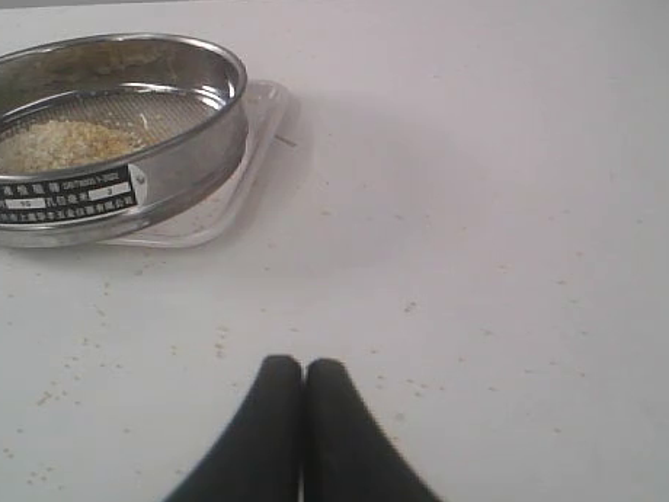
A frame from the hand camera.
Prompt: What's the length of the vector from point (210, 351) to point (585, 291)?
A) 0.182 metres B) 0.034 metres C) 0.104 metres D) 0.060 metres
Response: A) 0.182 metres

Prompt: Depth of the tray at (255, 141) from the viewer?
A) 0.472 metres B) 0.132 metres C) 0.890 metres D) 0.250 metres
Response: A) 0.472 metres

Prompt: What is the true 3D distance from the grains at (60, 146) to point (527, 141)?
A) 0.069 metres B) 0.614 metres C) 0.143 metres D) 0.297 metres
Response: D) 0.297 metres

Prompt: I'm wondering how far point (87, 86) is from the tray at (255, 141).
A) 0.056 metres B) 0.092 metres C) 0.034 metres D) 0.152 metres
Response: D) 0.152 metres

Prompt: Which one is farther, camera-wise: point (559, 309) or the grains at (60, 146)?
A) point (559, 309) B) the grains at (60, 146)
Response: B) the grains at (60, 146)

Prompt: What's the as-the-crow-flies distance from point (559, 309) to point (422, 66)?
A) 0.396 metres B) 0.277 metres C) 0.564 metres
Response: B) 0.277 metres

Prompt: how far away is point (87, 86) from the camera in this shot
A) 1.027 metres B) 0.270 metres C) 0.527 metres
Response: C) 0.527 metres

